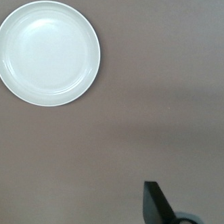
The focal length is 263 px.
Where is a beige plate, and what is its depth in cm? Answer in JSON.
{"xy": [47, 53], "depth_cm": 50.8}
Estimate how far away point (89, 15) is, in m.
0.496
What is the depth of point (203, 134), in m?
0.561
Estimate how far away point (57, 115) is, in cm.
54.6
